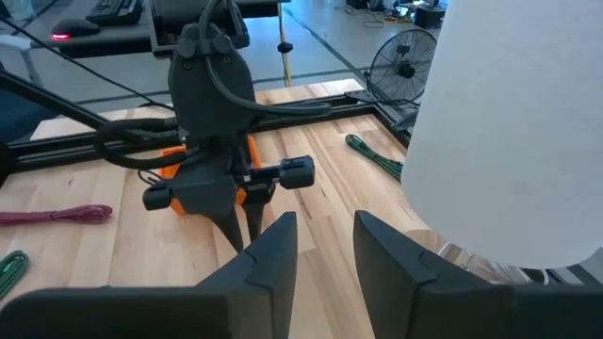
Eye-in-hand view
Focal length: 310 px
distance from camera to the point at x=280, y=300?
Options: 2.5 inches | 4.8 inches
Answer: 2.5 inches
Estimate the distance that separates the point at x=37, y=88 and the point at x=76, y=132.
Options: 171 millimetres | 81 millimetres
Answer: 171 millimetres
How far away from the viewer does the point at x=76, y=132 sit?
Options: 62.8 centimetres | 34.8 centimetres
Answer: 62.8 centimetres
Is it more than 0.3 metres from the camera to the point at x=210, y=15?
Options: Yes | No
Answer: No
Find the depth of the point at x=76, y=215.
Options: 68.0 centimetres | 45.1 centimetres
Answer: 45.1 centimetres
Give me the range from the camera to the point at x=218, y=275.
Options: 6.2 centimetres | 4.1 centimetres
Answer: 6.2 centimetres
